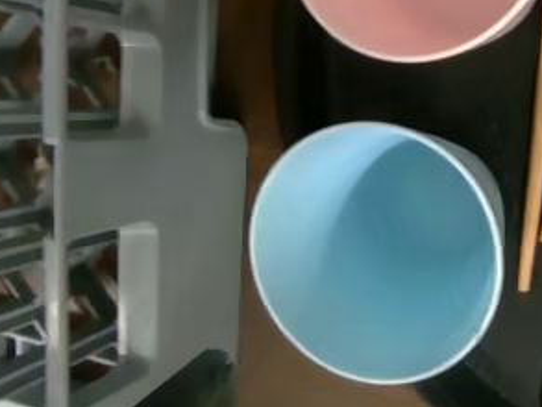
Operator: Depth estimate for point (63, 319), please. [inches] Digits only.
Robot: 8.5
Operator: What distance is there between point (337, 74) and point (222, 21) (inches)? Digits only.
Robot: 2.5
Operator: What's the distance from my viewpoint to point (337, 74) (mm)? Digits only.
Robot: 257
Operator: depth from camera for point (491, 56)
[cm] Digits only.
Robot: 22.4
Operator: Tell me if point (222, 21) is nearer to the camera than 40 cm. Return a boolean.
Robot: true
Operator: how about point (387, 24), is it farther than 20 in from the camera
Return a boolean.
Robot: false
